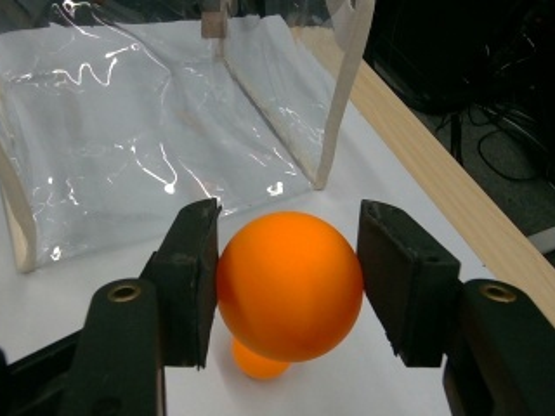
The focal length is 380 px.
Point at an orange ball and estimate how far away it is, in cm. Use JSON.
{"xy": [290, 278], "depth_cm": 8.3}
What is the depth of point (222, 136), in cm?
36.2
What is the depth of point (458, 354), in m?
0.068
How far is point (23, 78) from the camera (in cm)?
34.9
